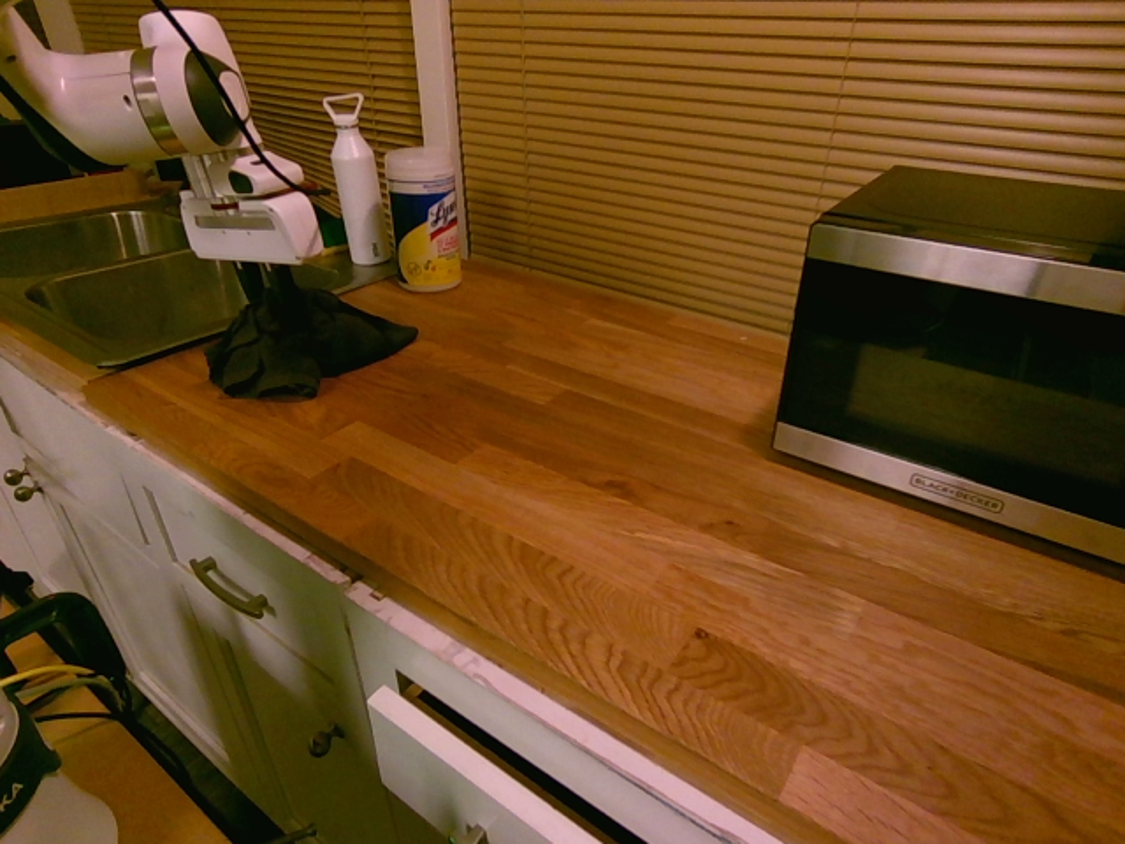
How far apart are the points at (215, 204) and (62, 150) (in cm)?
15.8
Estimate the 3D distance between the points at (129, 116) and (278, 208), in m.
0.150
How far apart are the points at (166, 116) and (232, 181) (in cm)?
10.6
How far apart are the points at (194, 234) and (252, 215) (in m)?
0.121
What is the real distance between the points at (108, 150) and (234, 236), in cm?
16.6
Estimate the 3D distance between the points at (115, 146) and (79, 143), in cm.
2.8
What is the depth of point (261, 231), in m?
0.775
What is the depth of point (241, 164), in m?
0.740
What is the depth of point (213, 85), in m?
0.641
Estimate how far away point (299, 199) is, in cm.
75.8
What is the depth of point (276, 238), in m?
0.766
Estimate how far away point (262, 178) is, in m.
0.725
